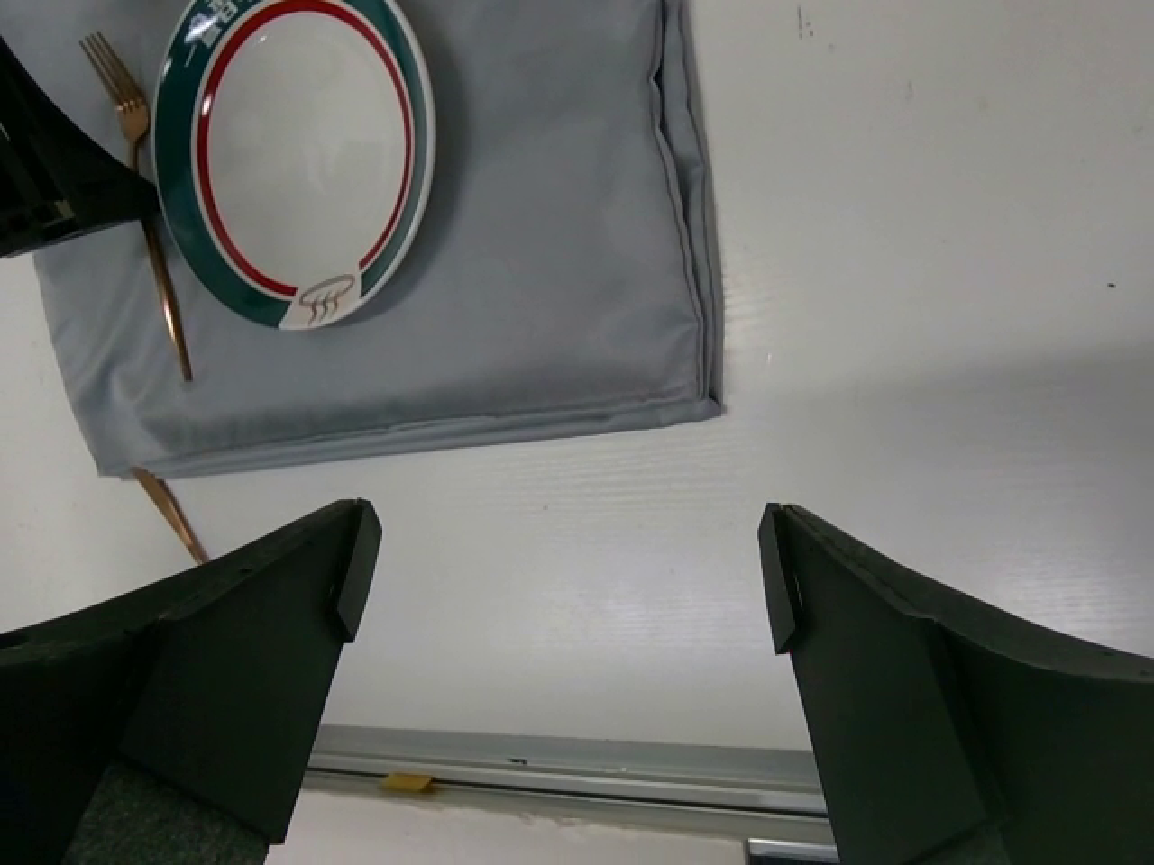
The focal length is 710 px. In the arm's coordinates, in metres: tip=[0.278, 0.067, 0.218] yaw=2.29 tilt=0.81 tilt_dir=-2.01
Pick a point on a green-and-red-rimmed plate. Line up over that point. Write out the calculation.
Green-and-red-rimmed plate: at (294, 143)
Going straight down, the gripper lands at: (755, 411)
Offset right in the picture ≈ -0.262 m
Offset up in the picture ≈ 0.144 m
Picture right, in the arm's axes = (cos(yaw), sin(yaw)) = (cos(2.29), sin(2.29)) = (-0.659, 0.752)
Picture up, in the arm's axes = (-sin(yaw), cos(yaw)) = (-0.752, -0.659)
Move = offset right × picture right + offset up × picture up = -0.262 × (-0.659, 0.752) + 0.144 × (-0.752, -0.659) = (0.064, -0.292) m
Target = tip + move = (0.278, 0.067) + (0.064, -0.292) = (0.342, -0.225) m
Length of the move = √(0.064² + (-0.292)²) = 0.299 m
Lined up before the move (within 0.02 m)? 0.299 ≥ 0.02, so no
